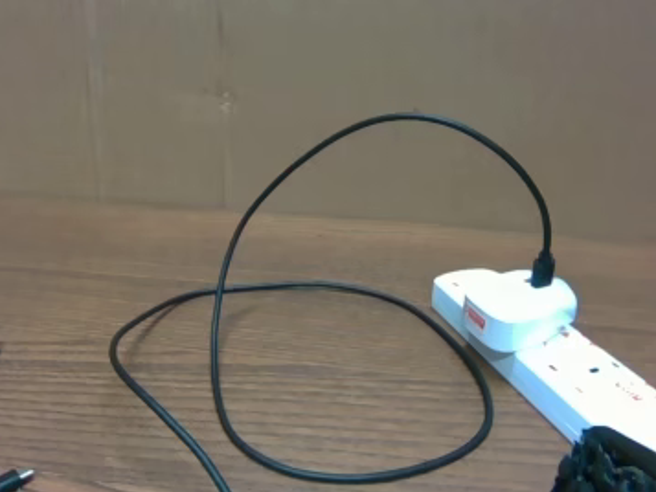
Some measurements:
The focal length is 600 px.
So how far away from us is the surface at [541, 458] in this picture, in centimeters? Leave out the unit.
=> 34.6
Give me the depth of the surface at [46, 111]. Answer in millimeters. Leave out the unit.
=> 622
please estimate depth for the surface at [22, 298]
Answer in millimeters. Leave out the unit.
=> 469
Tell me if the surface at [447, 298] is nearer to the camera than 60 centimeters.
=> Yep.
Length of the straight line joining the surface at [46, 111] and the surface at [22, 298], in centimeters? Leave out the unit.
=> 25.0
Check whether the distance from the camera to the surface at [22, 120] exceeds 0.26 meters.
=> Yep.
